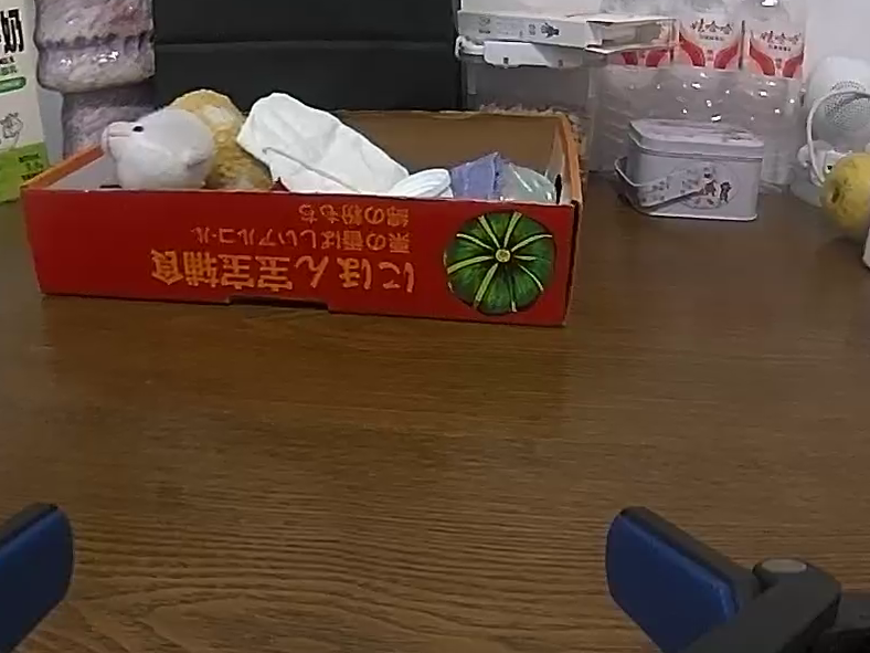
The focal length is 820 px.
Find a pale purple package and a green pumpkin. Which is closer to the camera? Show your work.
Pale purple package: at (496, 177), depth ~ 49.2 cm
Green pumpkin: at (498, 260), depth ~ 42.5 cm
Compare the depths: 42.5 < 49.2
Answer: green pumpkin
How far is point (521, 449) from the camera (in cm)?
33.7
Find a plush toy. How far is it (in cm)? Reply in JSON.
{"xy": [176, 155], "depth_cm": 45.1}
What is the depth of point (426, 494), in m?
0.313
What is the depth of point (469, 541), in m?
0.288
